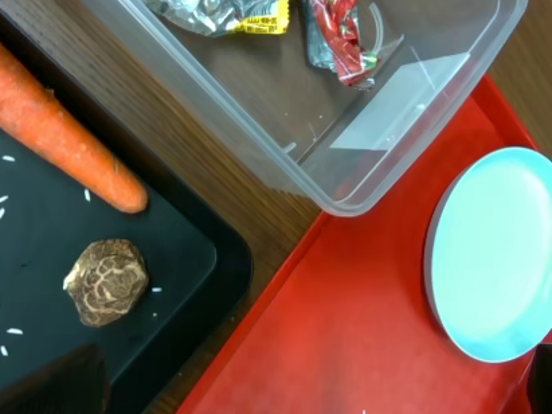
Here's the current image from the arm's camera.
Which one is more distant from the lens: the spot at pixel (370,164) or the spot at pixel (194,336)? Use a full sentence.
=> As for the spot at pixel (370,164) and the spot at pixel (194,336), the farther away is the spot at pixel (194,336).
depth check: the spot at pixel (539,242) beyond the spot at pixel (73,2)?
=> Yes.
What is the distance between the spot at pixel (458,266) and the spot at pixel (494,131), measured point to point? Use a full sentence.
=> The distance of the spot at pixel (458,266) from the spot at pixel (494,131) is about 0.123 meters.
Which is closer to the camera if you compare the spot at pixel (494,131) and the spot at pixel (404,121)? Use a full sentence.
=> For the spot at pixel (494,131) versus the spot at pixel (404,121), closer to the camera is the spot at pixel (404,121).
